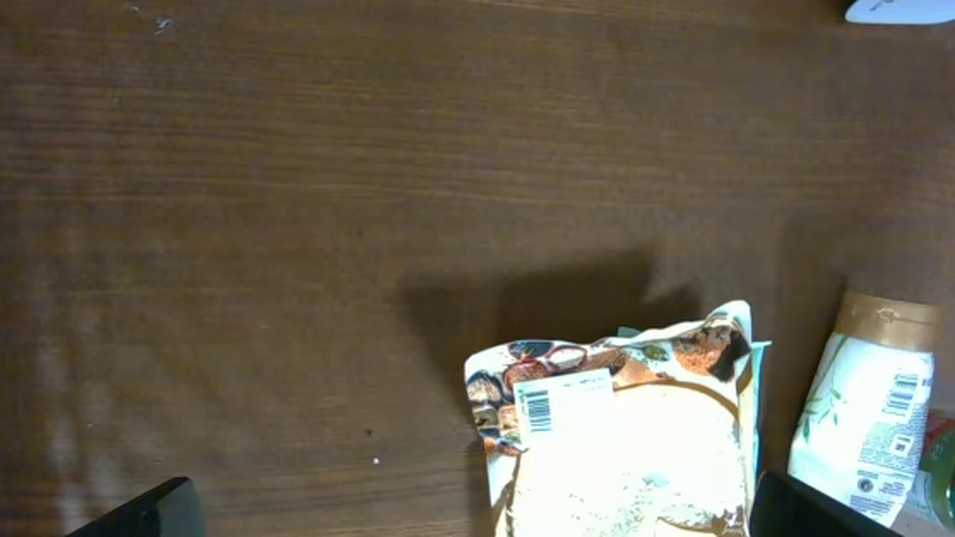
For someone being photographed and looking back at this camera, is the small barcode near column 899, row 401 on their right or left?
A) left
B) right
A)
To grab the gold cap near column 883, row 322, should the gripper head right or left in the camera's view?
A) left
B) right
B)
